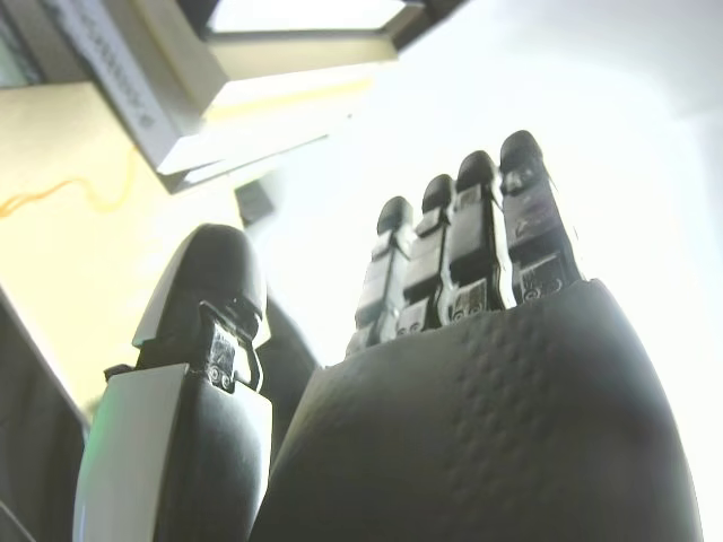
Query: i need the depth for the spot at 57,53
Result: about 20 cm
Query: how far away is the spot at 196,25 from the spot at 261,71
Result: about 3 cm
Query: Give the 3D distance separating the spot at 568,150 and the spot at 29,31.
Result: about 40 cm
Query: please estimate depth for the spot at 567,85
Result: about 32 cm
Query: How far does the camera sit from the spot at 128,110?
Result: about 18 cm
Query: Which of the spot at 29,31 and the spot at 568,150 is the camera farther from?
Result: the spot at 568,150
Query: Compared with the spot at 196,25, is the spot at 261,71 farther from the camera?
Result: yes
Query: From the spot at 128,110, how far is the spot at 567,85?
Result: about 33 cm
